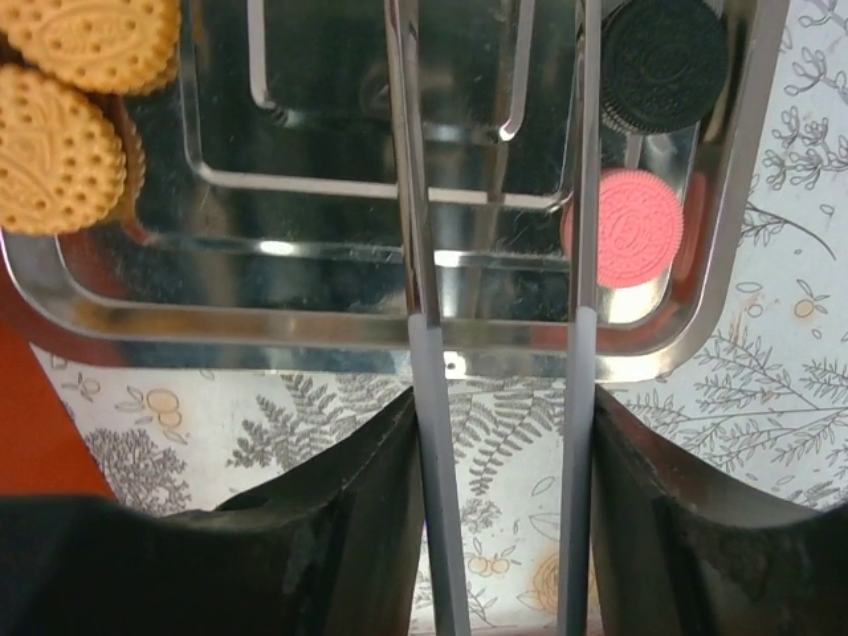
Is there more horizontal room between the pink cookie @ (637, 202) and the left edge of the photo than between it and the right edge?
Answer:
yes
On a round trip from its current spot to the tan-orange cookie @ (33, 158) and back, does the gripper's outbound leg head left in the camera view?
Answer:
yes
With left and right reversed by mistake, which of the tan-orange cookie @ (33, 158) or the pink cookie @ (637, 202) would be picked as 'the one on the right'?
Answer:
the tan-orange cookie
